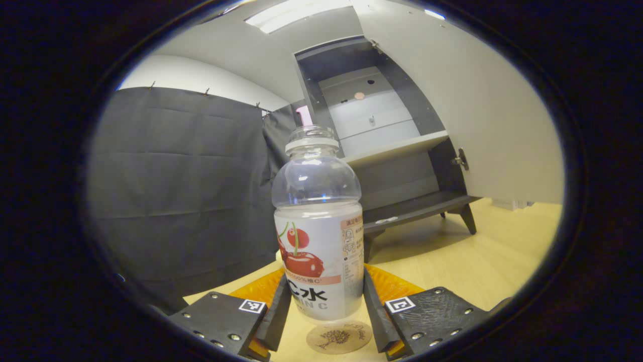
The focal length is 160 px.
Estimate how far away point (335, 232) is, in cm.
8.6
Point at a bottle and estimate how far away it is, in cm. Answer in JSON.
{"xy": [315, 184], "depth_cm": 9.3}
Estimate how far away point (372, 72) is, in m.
0.649
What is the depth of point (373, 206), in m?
0.629
